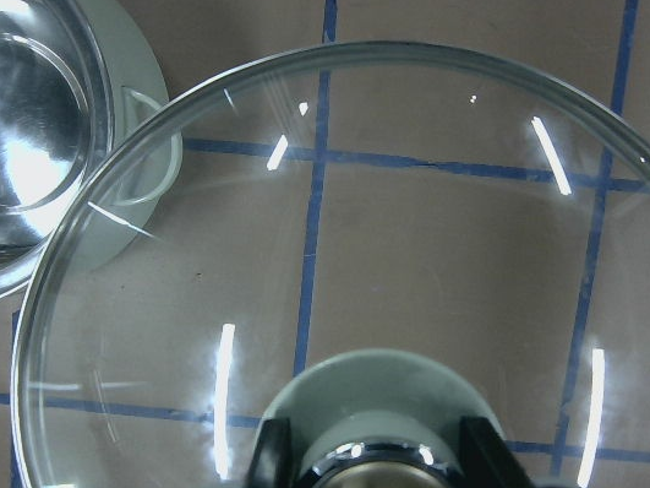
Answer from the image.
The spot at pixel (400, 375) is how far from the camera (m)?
0.158 m
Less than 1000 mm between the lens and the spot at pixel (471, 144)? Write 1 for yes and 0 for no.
1
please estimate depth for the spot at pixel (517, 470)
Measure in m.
0.125 m
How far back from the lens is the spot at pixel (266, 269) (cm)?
48.3 cm
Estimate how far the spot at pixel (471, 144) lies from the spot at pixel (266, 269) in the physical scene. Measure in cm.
20.1 cm
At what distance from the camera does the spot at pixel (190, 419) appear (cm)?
47.6 cm
